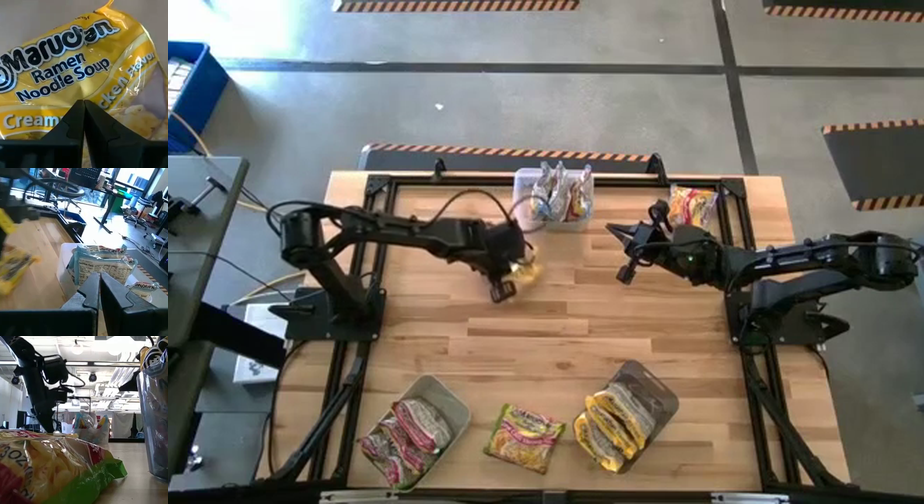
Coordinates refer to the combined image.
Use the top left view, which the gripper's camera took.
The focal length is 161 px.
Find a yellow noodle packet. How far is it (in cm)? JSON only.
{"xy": [75, 84], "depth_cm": 10.7}
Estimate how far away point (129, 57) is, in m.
0.109
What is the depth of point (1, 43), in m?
0.135
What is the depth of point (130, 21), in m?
0.110
